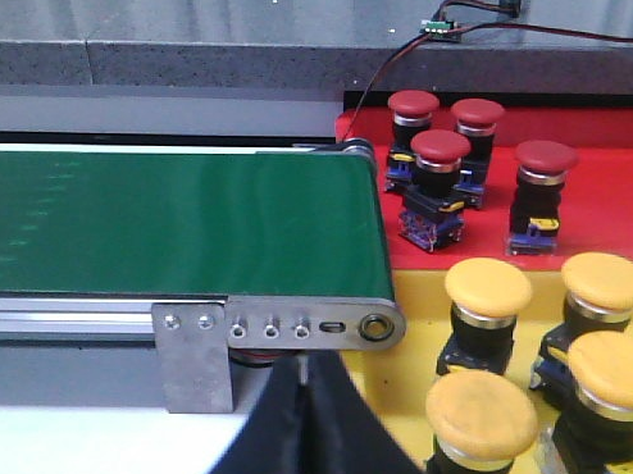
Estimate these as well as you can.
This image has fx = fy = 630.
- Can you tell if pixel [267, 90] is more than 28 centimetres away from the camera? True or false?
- true
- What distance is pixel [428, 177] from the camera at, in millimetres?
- 419 millimetres
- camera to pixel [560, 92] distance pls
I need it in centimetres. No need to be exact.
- 57 centimetres
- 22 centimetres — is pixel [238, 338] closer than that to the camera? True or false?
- false
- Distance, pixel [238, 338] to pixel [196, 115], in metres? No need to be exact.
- 0.34 metres
